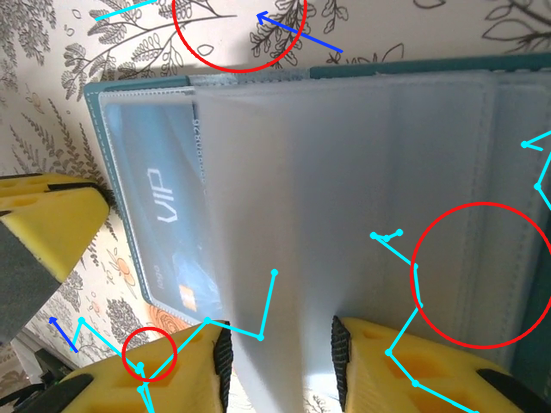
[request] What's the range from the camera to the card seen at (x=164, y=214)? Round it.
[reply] Maybe 12 centimetres.
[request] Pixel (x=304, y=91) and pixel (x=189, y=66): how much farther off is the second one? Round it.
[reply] Pixel (x=189, y=66) is 3 centimetres farther back.
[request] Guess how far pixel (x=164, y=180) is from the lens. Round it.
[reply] Roughly 11 centimetres from the viewpoint.
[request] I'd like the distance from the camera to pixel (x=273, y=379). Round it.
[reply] Pixel (x=273, y=379) sits about 12 centimetres away.
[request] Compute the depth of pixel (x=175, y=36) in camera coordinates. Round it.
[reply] I'd say 10 centimetres.
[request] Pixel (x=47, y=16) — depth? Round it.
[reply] Close to 14 centimetres.
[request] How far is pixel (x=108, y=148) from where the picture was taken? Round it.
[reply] Around 13 centimetres.
